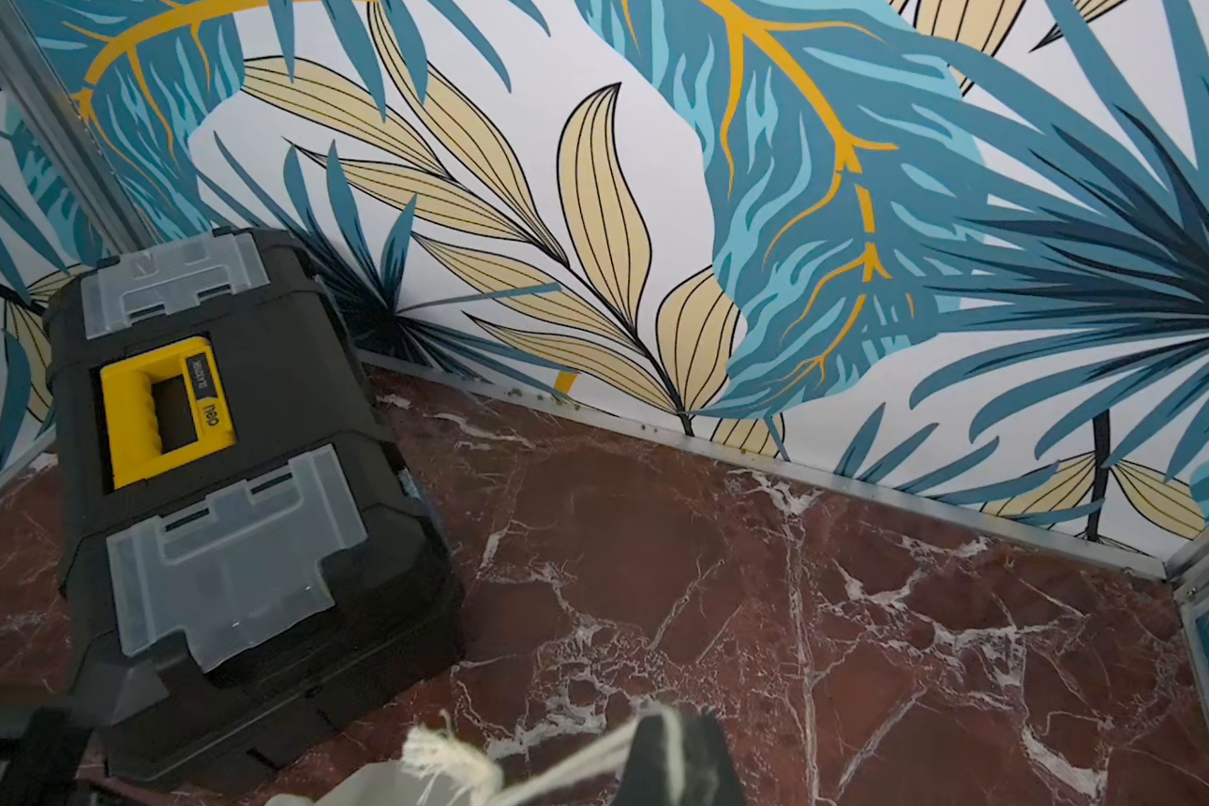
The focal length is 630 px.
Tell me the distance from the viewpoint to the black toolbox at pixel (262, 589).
I'd estimate 37.2 cm.
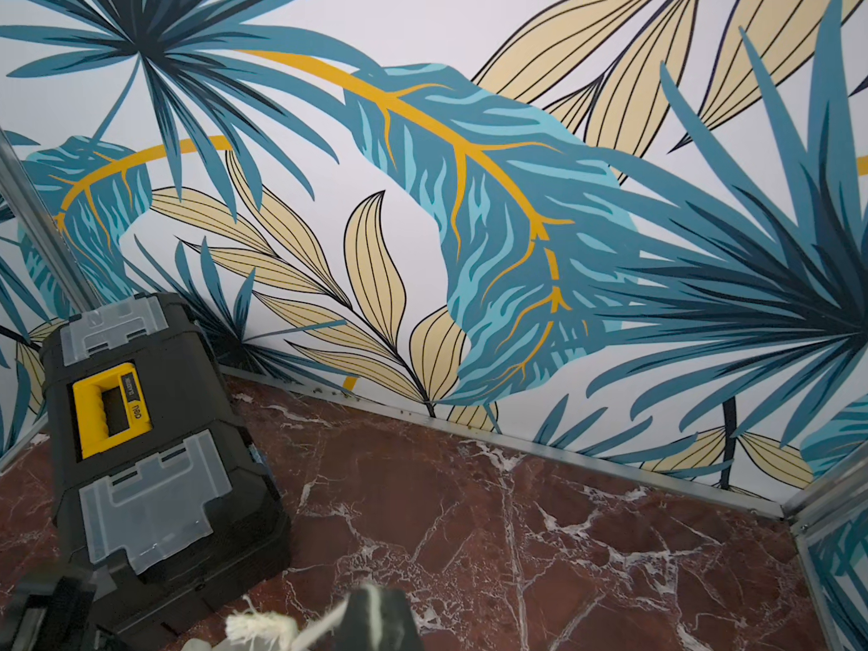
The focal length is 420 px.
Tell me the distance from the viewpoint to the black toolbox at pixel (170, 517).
I'd estimate 40.0 cm.
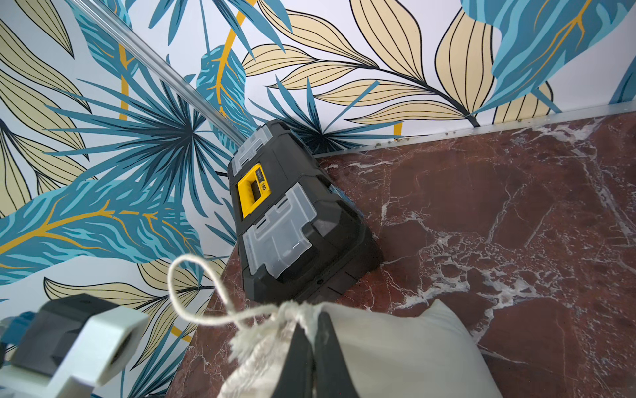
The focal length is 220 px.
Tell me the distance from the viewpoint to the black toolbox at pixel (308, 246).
I'd estimate 30.8 cm.
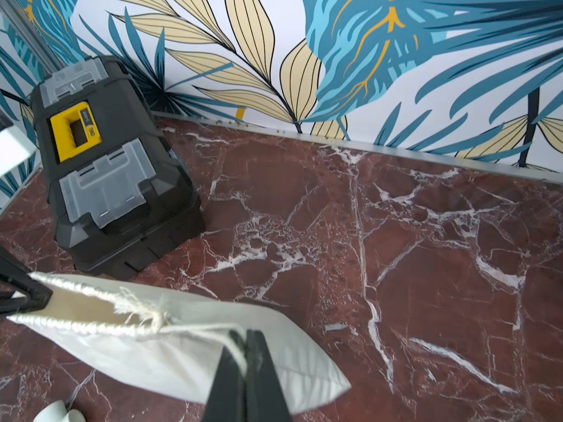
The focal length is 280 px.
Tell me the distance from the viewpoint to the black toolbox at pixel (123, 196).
I'd estimate 39.0 cm.
